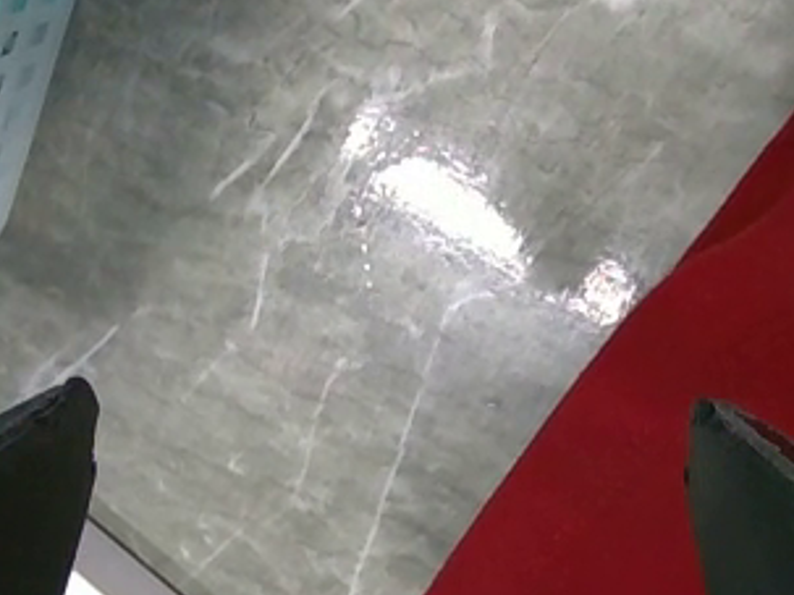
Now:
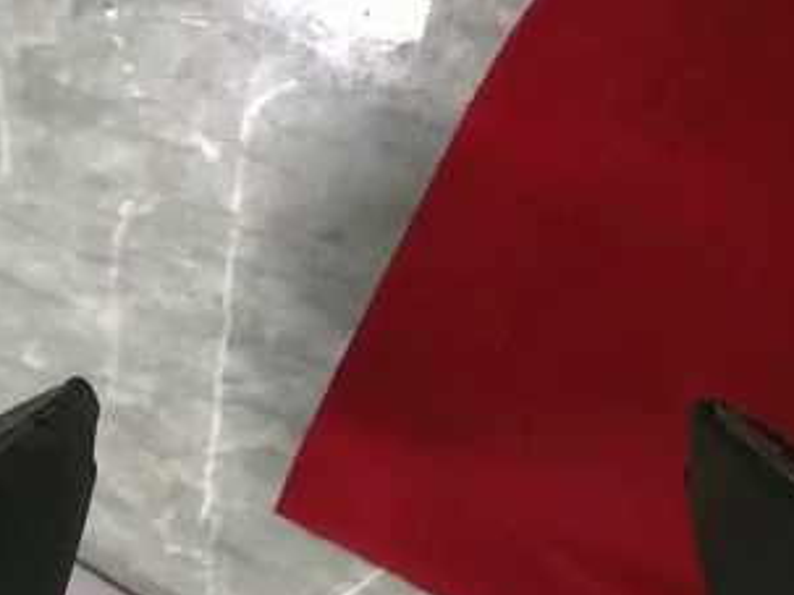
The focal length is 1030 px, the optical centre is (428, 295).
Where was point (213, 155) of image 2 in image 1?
[416, 334]
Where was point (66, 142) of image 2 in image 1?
[306, 311]
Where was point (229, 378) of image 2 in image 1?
[391, 498]
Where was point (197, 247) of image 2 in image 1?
[389, 398]
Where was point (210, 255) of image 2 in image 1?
[398, 405]
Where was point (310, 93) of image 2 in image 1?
[498, 301]
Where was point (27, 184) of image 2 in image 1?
[267, 336]
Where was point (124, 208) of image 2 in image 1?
[339, 363]
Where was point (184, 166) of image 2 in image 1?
[393, 339]
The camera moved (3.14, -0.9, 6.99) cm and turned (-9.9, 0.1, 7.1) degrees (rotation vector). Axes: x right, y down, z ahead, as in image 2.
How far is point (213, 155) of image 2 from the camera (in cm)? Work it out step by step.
In image 1: (416, 334)
Lens distortion: small
Without the rotation = (416, 334) rotated by (9.9, -0.1, -7.1) degrees = (408, 157)
Parallax in x = 408 - 213 = 195 px
Pixels from centre = 408 - 428 = -20 px
Depth = (focal length * move right - pixels from centre * move ahead) / parallax = (1030 * 3.14 - (-20) * 6.99) / 195 = (3234.2 - (-139.8)) / 195 = 3374 / 195 = 17.3 cm
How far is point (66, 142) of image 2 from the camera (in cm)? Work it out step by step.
In image 1: (306, 311)
Lens distortion: small
Without the rotation = (306, 311) rotated by (9.9, -0.1, -7.1) degrees = (295, 147)
Parallax in x = 295 - 66 = 229 px
Pixels from centre = 295 - 428 = -133 px
Depth = (focal length * move right - pixels from centre * move ahead) / parallax = (1030 * 3.14 - (-133) * 6.99) / 229 = (3234.2 - (-929.67)) / 229 = 4163.87 / 229 = 18.2 cm
